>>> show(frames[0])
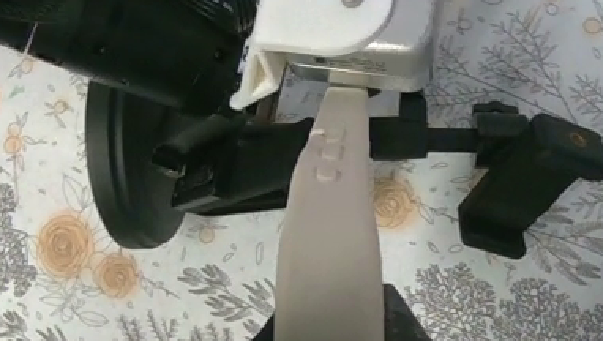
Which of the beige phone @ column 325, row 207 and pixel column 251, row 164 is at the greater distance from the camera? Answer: pixel column 251, row 164
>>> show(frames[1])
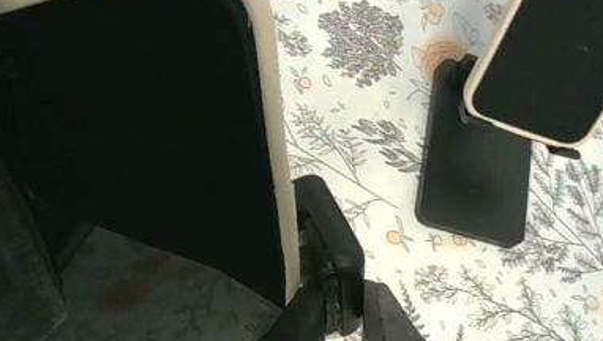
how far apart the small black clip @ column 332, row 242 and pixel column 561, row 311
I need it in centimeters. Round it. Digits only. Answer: 32
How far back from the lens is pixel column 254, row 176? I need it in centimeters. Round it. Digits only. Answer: 11
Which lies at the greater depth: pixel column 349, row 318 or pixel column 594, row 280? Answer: pixel column 594, row 280
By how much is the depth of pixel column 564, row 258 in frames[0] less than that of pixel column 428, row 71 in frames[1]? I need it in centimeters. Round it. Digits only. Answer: 11
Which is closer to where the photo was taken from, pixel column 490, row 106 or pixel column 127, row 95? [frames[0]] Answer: pixel column 127, row 95
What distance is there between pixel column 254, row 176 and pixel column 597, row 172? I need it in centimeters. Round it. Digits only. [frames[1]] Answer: 40
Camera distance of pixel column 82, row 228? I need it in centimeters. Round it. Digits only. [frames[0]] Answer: 43
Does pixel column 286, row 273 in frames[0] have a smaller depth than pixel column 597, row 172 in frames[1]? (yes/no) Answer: yes
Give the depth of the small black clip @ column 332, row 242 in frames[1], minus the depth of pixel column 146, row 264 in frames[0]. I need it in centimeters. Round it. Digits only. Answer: -28
